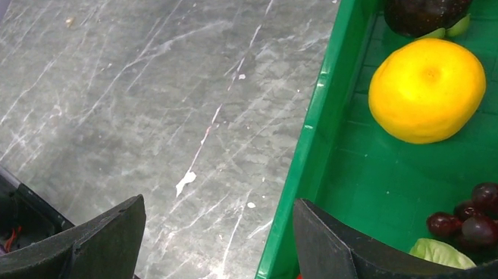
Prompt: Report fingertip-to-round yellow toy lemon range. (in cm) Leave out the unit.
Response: 17.3

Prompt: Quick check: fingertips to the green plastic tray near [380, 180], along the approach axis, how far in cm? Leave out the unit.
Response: 9.3

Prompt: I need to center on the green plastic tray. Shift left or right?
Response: right

